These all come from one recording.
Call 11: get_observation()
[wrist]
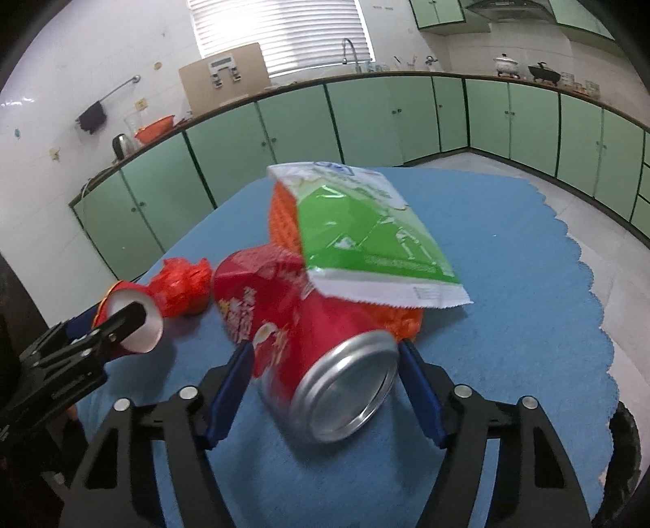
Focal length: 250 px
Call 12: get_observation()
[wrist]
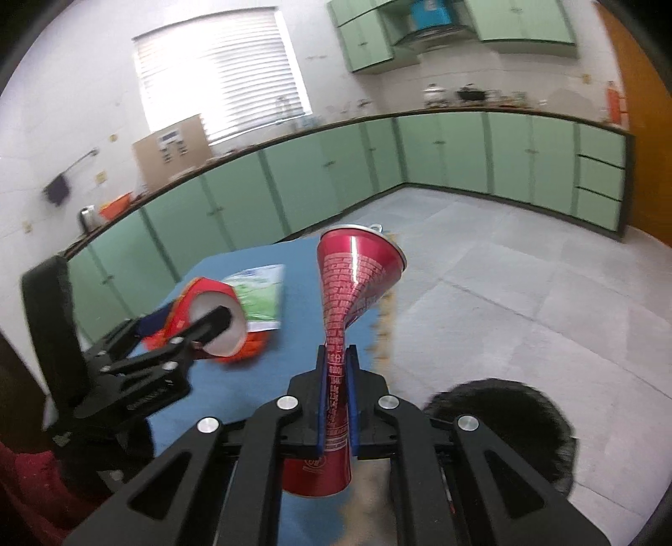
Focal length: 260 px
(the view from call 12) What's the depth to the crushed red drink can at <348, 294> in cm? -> around 12.2 centimetres
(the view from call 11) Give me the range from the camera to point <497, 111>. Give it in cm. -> around 133.8 centimetres
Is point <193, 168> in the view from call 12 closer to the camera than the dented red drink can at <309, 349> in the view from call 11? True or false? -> false
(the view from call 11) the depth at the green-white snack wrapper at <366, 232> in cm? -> around 13.1 centimetres
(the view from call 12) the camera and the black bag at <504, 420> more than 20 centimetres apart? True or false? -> true
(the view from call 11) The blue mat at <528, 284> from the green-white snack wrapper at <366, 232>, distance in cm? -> around 14.1 centimetres
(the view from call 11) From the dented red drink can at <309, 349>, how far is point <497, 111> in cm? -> around 235.2 centimetres
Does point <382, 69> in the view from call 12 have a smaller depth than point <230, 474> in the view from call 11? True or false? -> false
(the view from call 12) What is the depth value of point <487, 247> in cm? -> around 128.2 centimetres
